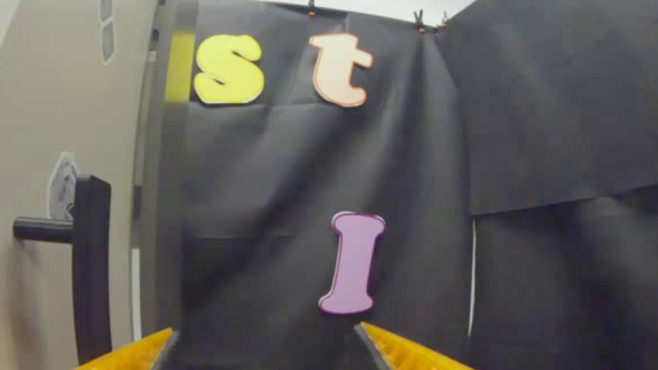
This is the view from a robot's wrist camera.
**From where this photo was taken, how far away is point (202, 150)?
(A) 0.873 m
(B) 1.414 m
(C) 0.539 m**
A

**Please tell me the depth of point (273, 176) as seen from the camera.
(A) 3.667 m
(B) 0.912 m
(C) 1.829 m**
B

**How far does point (486, 117) lie from the point of view of this shot?
(A) 1.384 m
(B) 0.946 m**
B

**Give an estimate of the distance between point (384, 227) and point (273, 176).
(A) 0.167 m
(B) 0.653 m
(C) 1.290 m
(D) 0.330 m**
D

**distance from point (202, 150) to point (517, 121)?
(A) 0.814 m
(B) 2.706 m
(C) 1.813 m
(D) 1.215 m**
A

**Report the depth value at point (384, 227).
(A) 0.969 m
(B) 0.664 m**
A

**From this vantage point, how far off is point (361, 217)?
(A) 0.956 m
(B) 0.479 m**
A

